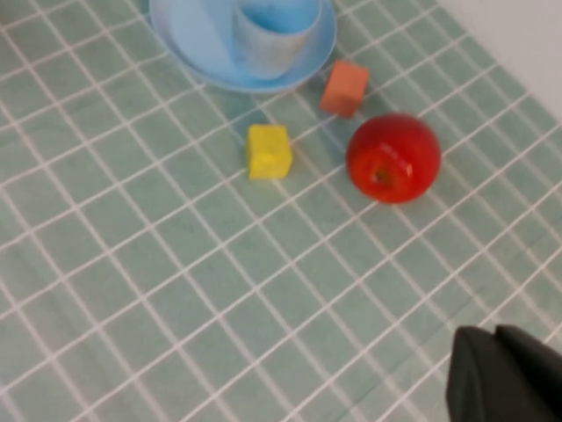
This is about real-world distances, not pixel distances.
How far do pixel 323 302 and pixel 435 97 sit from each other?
0.260 metres

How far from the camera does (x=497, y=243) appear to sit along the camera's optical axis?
51.3 centimetres

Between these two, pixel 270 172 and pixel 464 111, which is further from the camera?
pixel 464 111

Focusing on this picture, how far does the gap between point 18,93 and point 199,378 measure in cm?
29.5

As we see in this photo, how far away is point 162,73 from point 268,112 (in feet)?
0.352

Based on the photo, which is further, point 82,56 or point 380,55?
point 380,55

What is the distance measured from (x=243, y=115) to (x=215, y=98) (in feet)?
0.103

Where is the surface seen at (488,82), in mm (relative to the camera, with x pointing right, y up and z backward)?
(235, 148, -586)

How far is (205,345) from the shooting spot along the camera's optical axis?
42.8 cm

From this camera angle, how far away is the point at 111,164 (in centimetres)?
46.6

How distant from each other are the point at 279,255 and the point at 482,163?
0.239m

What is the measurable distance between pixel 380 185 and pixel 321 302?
4.58 inches

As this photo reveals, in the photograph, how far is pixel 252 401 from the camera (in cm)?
41.9

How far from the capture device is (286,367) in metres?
0.432

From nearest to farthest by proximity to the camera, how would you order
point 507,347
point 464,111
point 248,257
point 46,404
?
point 507,347 → point 46,404 → point 248,257 → point 464,111

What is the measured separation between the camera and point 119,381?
0.407 meters

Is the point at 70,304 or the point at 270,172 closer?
the point at 70,304

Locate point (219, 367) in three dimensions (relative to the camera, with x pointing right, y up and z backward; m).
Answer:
(-0.043, -0.119, -0.424)

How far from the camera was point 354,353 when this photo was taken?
0.447m

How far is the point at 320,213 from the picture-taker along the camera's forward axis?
0.487 metres

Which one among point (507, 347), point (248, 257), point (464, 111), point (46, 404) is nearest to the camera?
point (507, 347)

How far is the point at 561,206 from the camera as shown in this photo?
543 mm

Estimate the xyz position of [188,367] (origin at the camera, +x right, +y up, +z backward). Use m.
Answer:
(-0.067, -0.118, -0.420)
